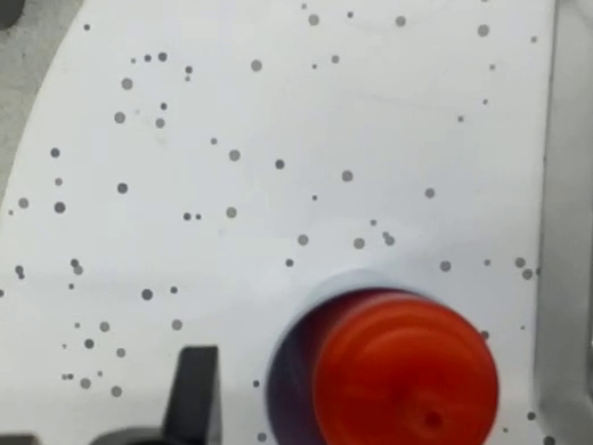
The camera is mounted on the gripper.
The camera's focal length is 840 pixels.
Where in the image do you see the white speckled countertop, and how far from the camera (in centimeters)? column 248, row 123, 23.4 cm
